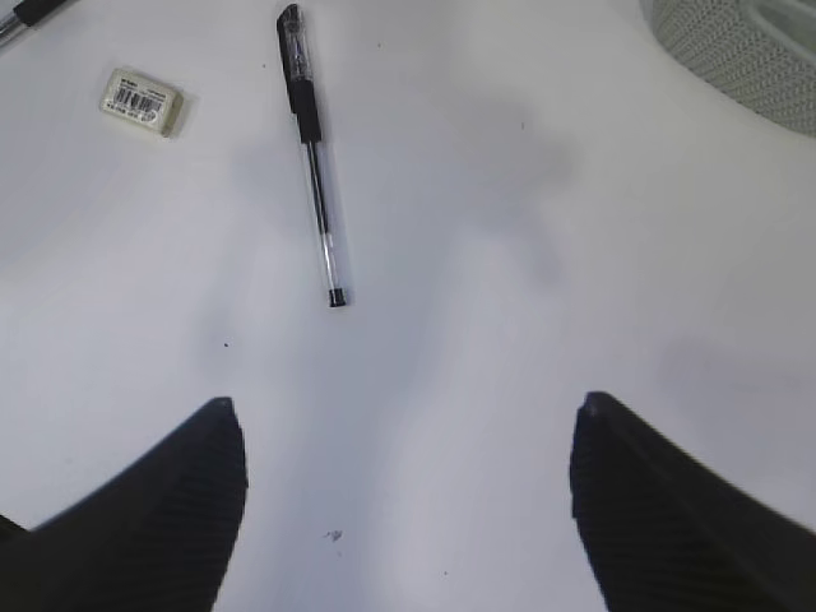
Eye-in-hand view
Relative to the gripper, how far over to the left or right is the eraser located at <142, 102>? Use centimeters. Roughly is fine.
left by 12
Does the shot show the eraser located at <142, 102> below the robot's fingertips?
no
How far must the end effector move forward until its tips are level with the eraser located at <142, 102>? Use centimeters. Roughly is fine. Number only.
22
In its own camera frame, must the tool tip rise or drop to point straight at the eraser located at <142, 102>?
up
